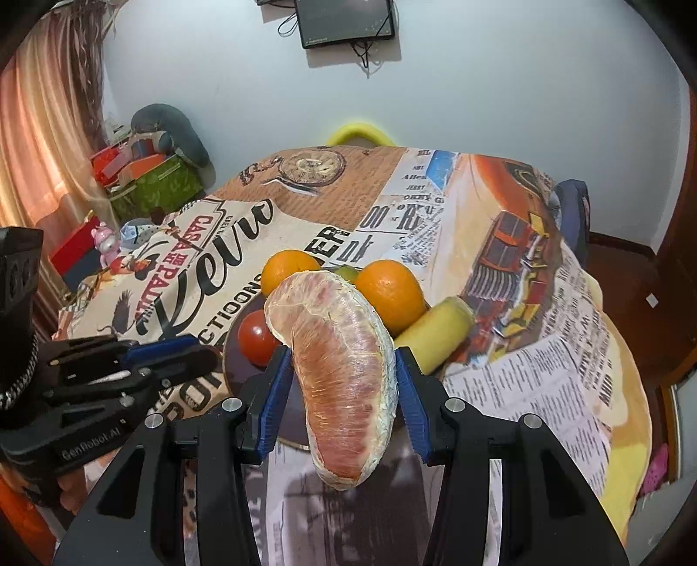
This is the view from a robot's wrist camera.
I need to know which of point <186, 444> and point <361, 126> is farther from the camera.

The more distant is point <361, 126>.

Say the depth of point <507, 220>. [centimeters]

It's about 31.6 cm away.

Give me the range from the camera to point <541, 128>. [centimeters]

The camera is 81.3 cm from point <541, 128>.

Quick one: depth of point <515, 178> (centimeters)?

Approximately 37.5 cm.

